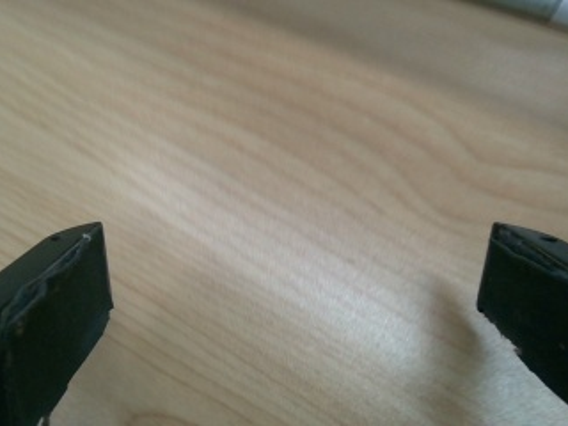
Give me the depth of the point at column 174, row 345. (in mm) ~105 mm
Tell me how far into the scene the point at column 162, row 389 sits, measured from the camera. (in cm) ~10.0 cm
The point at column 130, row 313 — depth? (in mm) ~109 mm
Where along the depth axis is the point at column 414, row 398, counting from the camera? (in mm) ~99 mm
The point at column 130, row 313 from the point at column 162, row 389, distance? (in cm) ~2.4 cm
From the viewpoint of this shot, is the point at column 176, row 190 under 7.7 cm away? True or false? false
